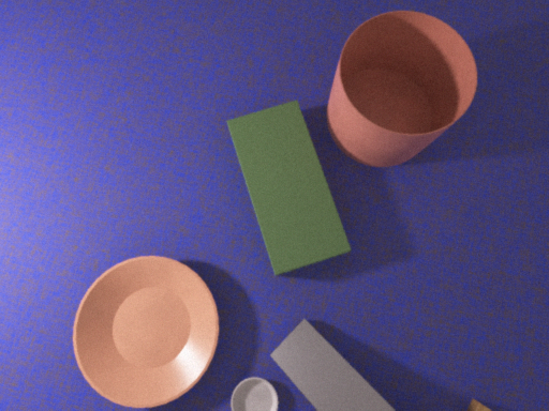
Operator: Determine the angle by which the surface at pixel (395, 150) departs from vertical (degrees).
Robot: approximately 1°
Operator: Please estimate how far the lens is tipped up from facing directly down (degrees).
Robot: approximately 12°
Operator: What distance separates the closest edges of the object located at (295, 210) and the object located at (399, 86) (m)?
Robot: approximately 0.03 m
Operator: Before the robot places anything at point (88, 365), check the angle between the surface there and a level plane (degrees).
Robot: approximately 32°
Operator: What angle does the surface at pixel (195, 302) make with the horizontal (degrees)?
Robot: approximately 31°
